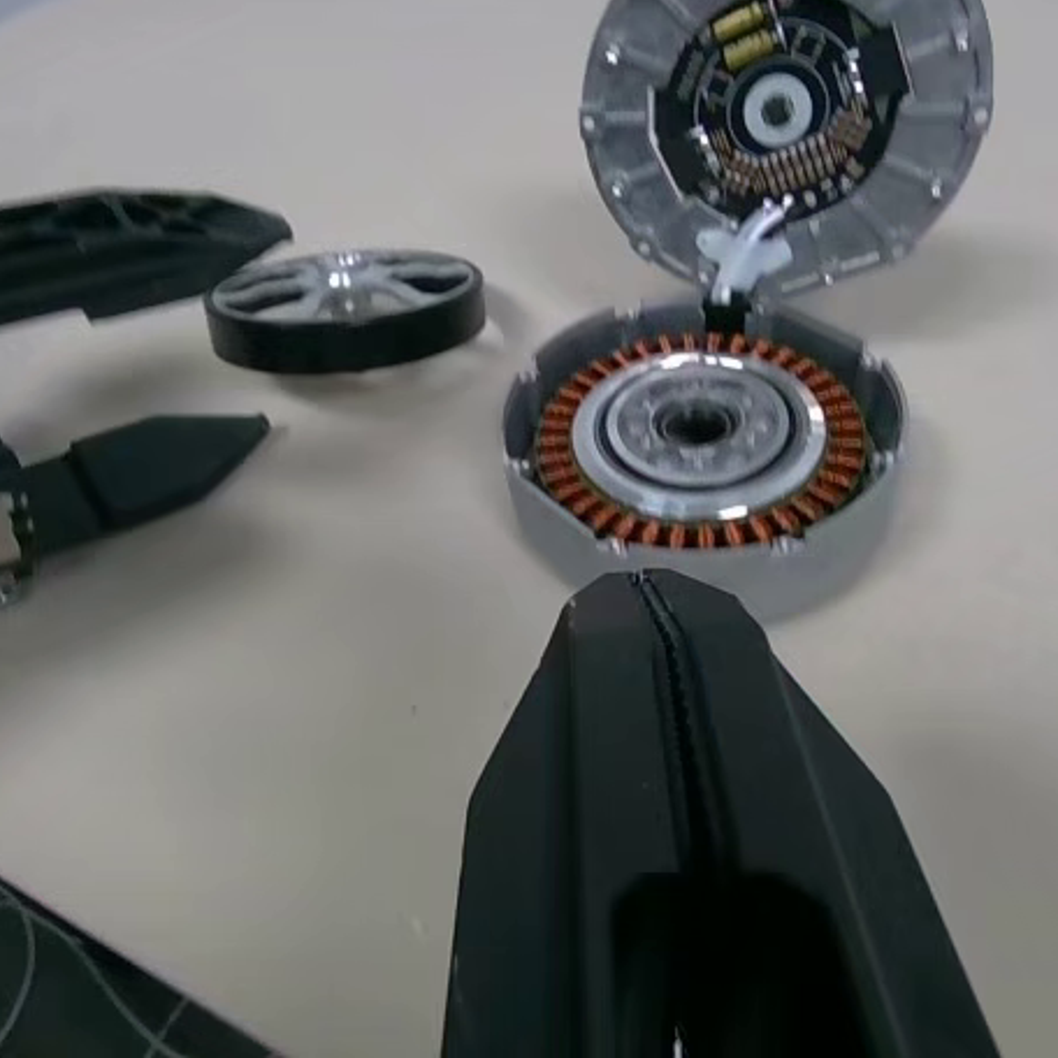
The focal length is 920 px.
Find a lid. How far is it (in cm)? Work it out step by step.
Pixel: (785, 93)
Opposite edges: (581, 119), (989, 119)
Size in pixels = 989 - 581 = 408 px
Physical size ~ 9.2 cm
Distance = focal length * physical size / size in pixels = 920 * 9.2 / 408 = 20.7 cm
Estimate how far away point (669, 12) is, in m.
0.204
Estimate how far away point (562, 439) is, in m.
0.219
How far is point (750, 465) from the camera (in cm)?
20.2
